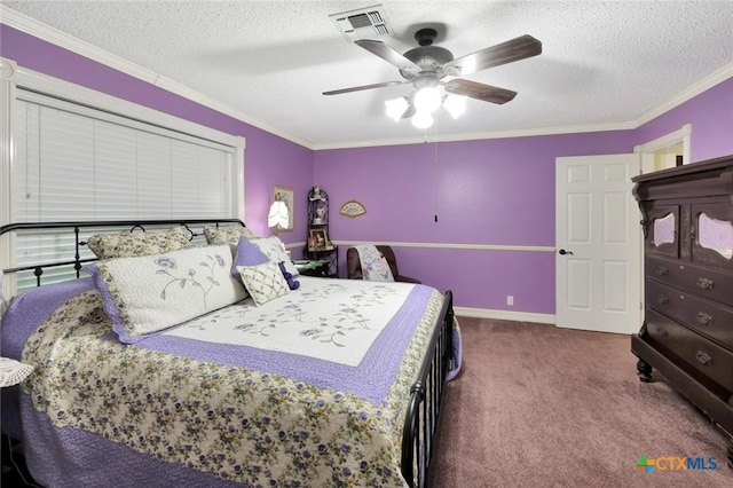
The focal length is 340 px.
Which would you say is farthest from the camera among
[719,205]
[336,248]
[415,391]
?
[336,248]

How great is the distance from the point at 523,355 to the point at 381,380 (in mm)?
2411

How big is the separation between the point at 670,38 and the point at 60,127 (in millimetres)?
3616

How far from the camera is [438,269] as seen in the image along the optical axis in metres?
4.44

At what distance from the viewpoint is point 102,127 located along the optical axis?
2227mm

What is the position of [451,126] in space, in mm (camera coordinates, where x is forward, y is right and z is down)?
(3834, 968, -1331)

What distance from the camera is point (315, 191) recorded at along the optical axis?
15.6ft

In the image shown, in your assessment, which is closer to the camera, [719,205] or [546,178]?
[719,205]

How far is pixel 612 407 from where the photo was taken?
224cm

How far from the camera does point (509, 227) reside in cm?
412

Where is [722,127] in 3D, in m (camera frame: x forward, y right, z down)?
(2.44, 2.57, -0.84)

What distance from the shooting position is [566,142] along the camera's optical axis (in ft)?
12.8

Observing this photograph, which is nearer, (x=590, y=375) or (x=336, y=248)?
(x=590, y=375)

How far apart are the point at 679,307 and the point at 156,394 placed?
2959 millimetres

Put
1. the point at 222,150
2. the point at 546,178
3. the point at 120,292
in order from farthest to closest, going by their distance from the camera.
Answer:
the point at 546,178, the point at 222,150, the point at 120,292

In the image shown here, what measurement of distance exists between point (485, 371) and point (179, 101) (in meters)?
3.29

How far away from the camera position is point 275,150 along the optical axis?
3.94 metres

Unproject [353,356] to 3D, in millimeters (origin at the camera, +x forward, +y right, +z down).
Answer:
(1304, -51, 435)

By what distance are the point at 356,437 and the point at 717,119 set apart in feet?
11.0

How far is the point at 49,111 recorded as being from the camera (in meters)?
1.96

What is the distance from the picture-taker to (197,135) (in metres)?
2.87

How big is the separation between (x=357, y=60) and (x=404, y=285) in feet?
5.28

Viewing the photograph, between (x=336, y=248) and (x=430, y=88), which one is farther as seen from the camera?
(x=336, y=248)
